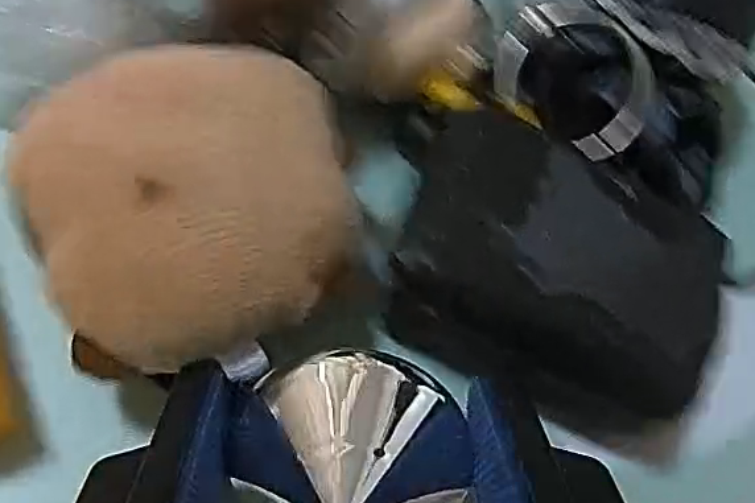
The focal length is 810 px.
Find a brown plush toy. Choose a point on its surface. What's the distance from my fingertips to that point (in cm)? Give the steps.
Where the fingertips would meet: pixel (337, 396), depth ≈ 13.1 cm
Brown plush toy: pixel (181, 184), depth ≈ 11.6 cm
Forward = object depth - fingertip depth = 11.6 - 13.1 = -1.5 cm
Right of the fingertips ≈ -2.3 cm
Down from the fingertips ≈ -3.5 cm
Total distance = sqrt(forward^2 + right^2 + down^2) = sqrt((-1.5)^2 + (-2.3)^2 + (-3.5)^2) = 4.4 cm
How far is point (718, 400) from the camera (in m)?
0.15
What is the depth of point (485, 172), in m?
0.13
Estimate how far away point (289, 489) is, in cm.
11.2
